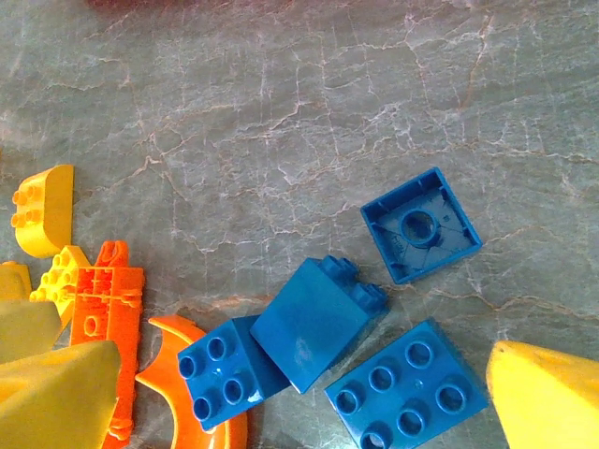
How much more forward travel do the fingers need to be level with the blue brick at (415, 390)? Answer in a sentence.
Depth-wise, along the approach, the blue brick at (415, 390) lies in front of the fingers by 1.8 cm.

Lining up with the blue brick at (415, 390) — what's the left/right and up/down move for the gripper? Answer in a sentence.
You point straight at the blue brick at (415, 390) after moving 3.8 cm right and 3.4 cm down.

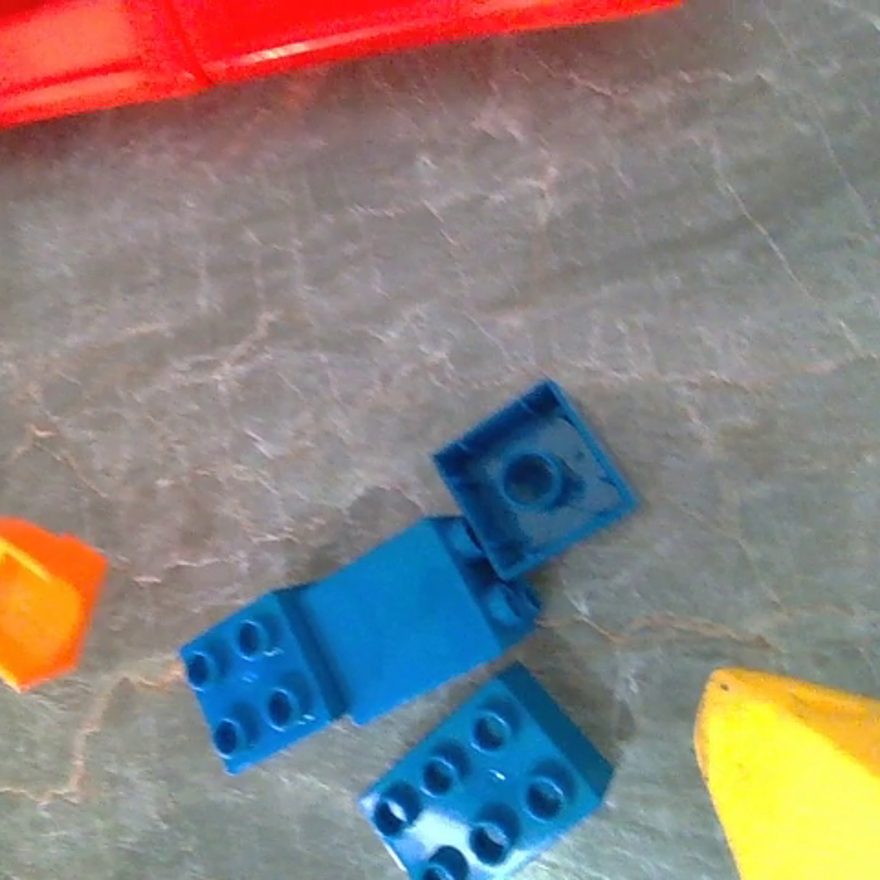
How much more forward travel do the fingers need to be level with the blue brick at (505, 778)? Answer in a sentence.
Depth-wise, along the approach, the blue brick at (505, 778) lies in front of the fingers by 3.6 cm.

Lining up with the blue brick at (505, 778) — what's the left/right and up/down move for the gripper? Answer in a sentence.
You point straight at the blue brick at (505, 778) after moving 3.6 cm right and 6.0 cm down.

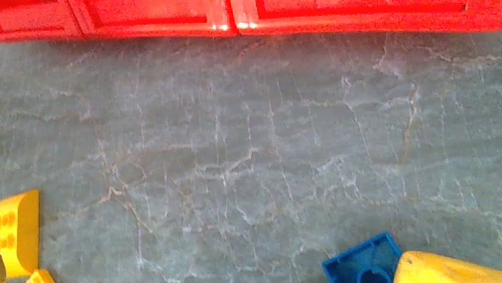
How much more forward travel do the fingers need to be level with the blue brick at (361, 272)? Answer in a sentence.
Depth-wise, along the approach, the blue brick at (361, 272) lies in front of the fingers by 5.1 cm.

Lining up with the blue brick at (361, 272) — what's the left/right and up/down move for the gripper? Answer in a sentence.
You point straight at the blue brick at (361, 272) after moving 6.8 cm right and 5.5 cm down.

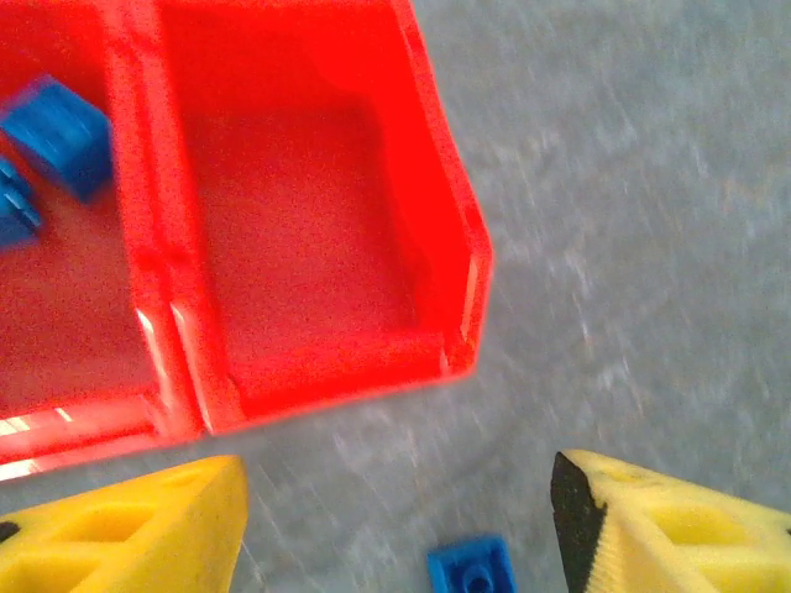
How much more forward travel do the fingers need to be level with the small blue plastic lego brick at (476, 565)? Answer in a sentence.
Depth-wise, along the approach, the small blue plastic lego brick at (476, 565) lies in front of the fingers by 7.1 cm.

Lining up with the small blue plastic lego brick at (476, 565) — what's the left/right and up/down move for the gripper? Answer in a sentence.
You point straight at the small blue plastic lego brick at (476, 565) after moving 3.6 cm right and 12.6 cm down.

